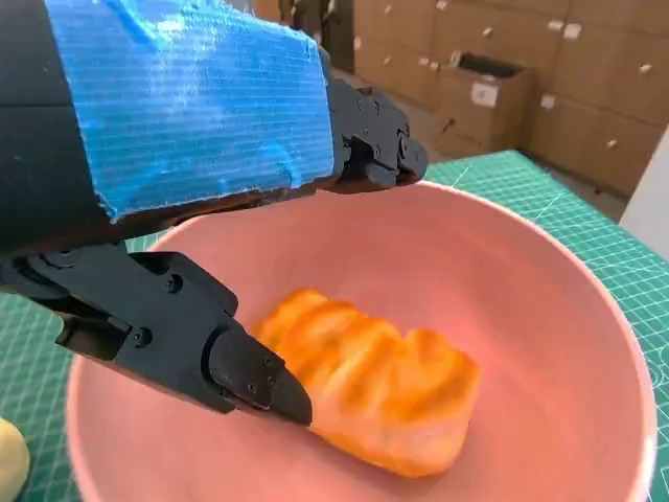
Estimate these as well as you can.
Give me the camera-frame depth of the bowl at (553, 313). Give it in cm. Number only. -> 17.7
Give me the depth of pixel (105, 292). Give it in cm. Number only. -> 7.0
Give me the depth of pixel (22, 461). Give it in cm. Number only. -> 19.7
